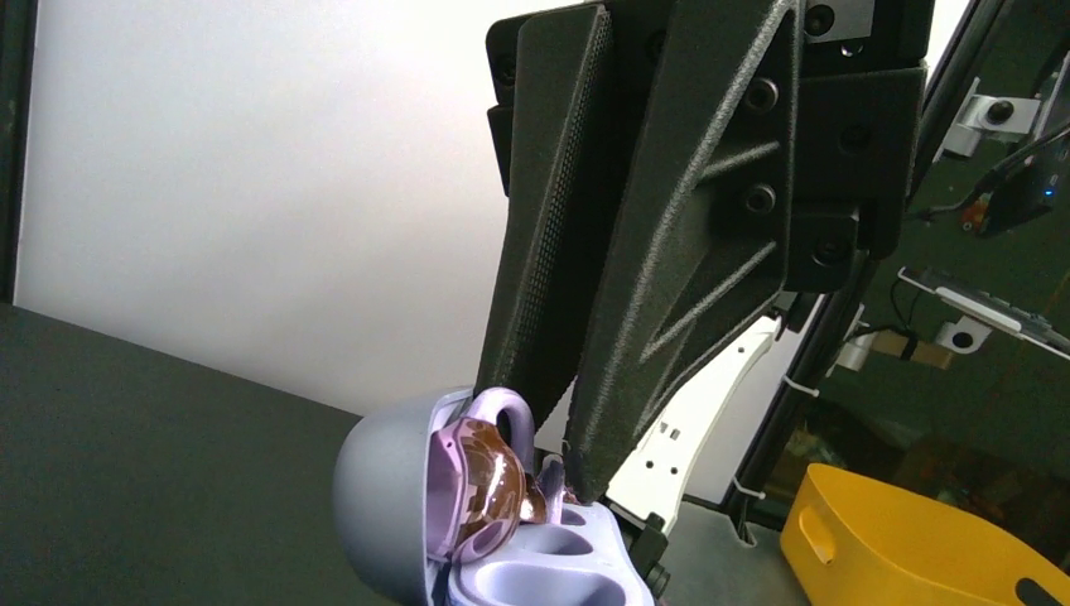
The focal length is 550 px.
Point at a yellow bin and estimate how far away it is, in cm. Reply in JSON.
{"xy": [953, 556], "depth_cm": 71.9}
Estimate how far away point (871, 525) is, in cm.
71.6
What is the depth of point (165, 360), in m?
0.656
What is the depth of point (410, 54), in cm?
59.9
